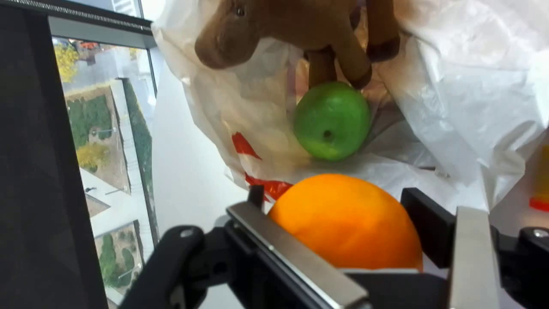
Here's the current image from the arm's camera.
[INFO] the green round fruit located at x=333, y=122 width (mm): 74
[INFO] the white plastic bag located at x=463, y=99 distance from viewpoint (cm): 24.9
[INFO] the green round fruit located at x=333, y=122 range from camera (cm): 29.6
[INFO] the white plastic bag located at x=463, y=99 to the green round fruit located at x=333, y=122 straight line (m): 0.106
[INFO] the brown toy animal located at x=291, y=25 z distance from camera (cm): 24.8
